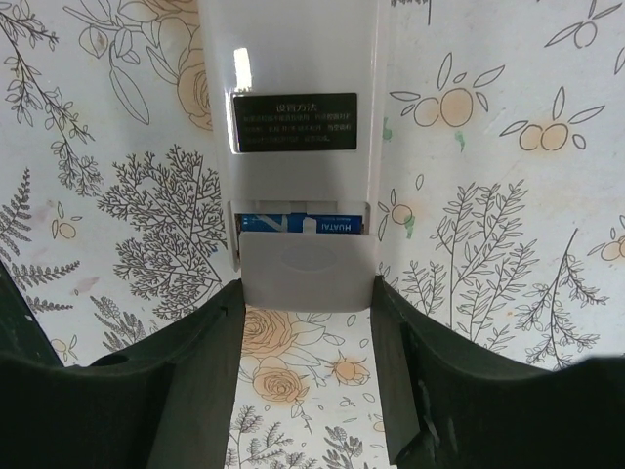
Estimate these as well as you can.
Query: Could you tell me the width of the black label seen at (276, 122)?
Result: About 1.7 cm.
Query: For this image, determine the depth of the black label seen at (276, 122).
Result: About 11.7 cm.
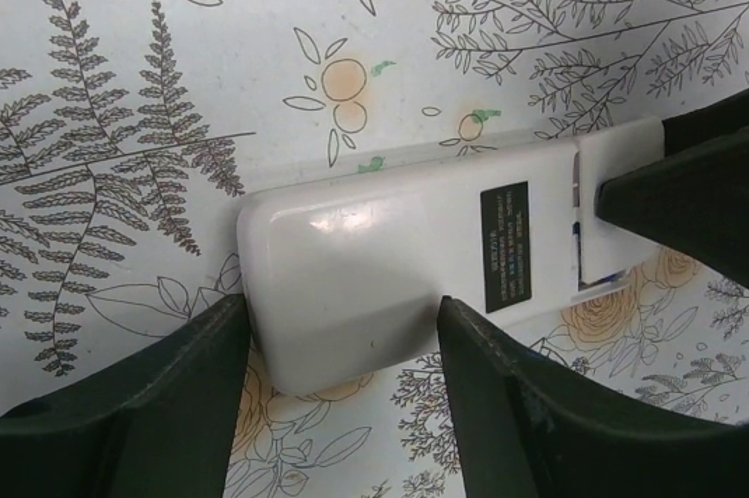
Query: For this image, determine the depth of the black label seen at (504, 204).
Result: About 15.4 cm.
